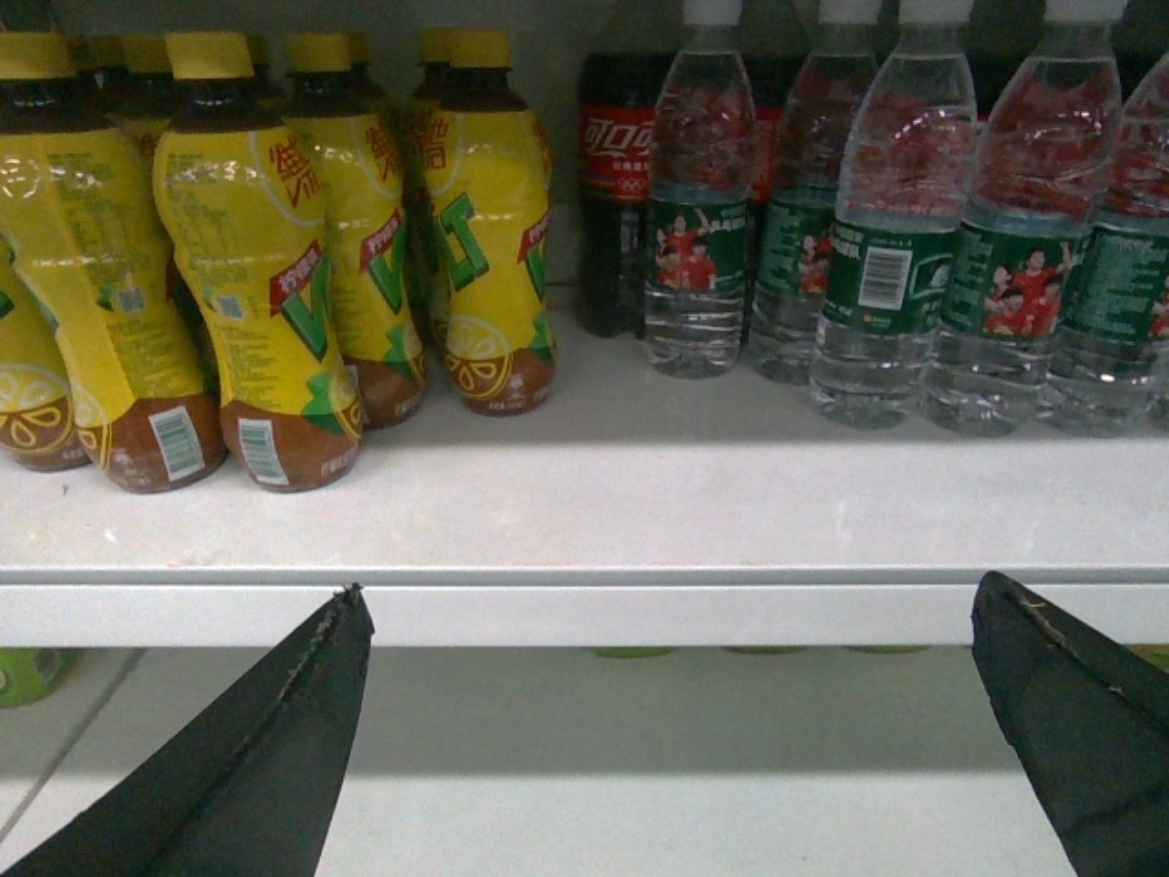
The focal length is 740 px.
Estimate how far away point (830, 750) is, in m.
0.539
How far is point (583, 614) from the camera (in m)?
0.323
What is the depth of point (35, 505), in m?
0.362
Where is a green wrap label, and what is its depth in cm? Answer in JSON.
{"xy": [886, 274], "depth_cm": 38.3}
